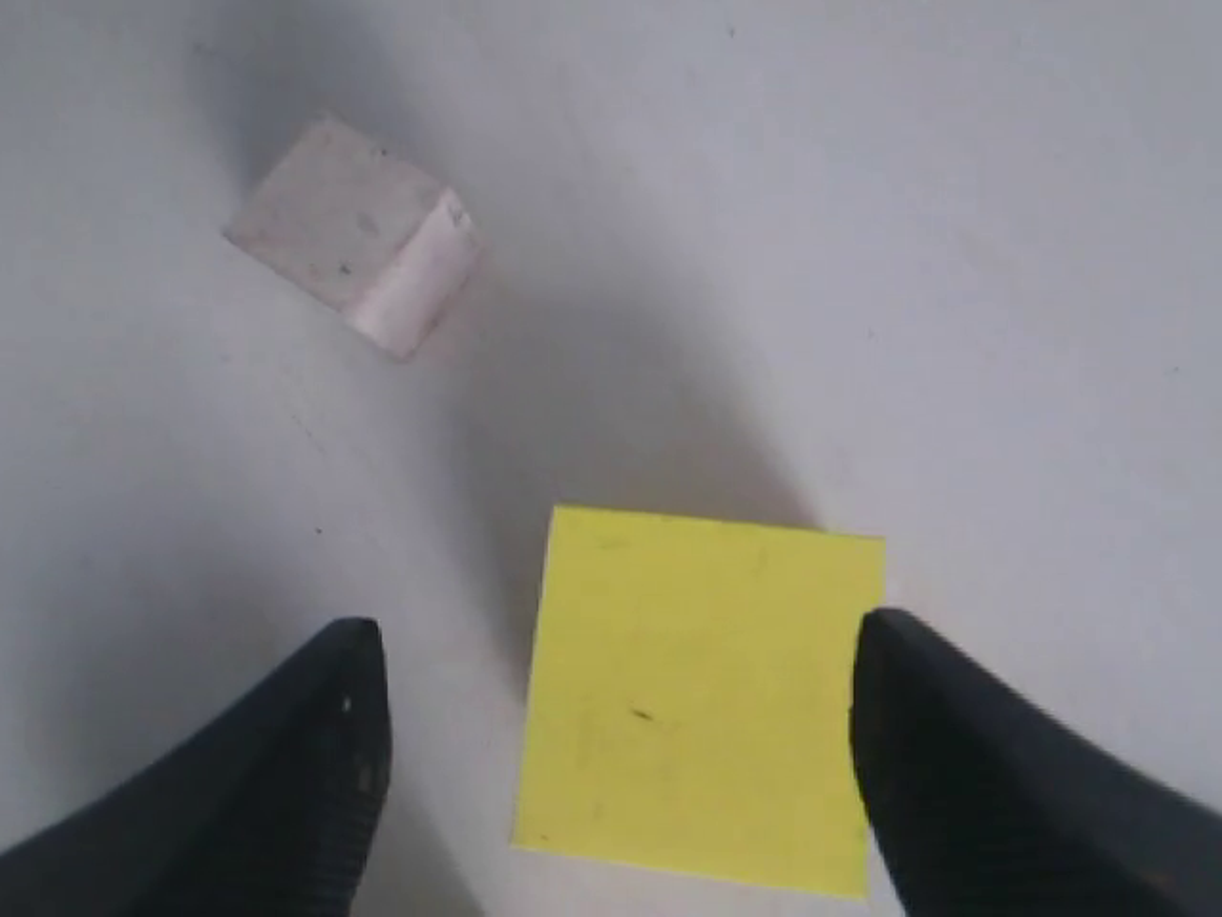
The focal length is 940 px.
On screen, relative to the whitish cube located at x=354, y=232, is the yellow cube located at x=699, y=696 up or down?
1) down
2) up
1) down
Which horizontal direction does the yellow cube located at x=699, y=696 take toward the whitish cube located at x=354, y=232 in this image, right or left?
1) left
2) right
1) left
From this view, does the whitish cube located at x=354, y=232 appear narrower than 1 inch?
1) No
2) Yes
1) No
